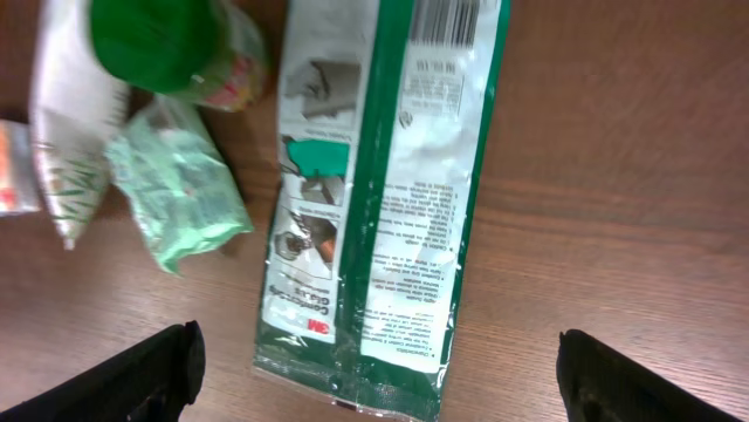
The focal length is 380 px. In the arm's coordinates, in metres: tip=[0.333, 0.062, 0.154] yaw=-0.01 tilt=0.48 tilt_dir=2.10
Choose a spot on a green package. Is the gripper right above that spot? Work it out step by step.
Green package: pixel (170, 170)
Spot straight below the gripper: (432, 263)
Error right in the picture ≈ -0.179 m
Error up in the picture ≈ 0.058 m
Picture right, in the arm's axes = (cos(yaw), sin(yaw)) = (cos(-0.01), sin(-0.01)) = (1.000, -0.010)
Picture up, in the arm's axes = (-sin(yaw), cos(yaw)) = (0.010, 1.000)
Move = error right · picture right + error up · picture up = -0.179 · (1.000, -0.010) + 0.058 · (0.010, 1.000) = (-0.178, 0.060) m
Goal = tip + move = (0.333, 0.062) + (-0.178, 0.060) = (0.155, 0.122) m
Length of the move = √((-0.178)² + 0.060²) = 0.188 m
Lined up (within 0.02 m)? 0.188 ≥ 0.02, so no
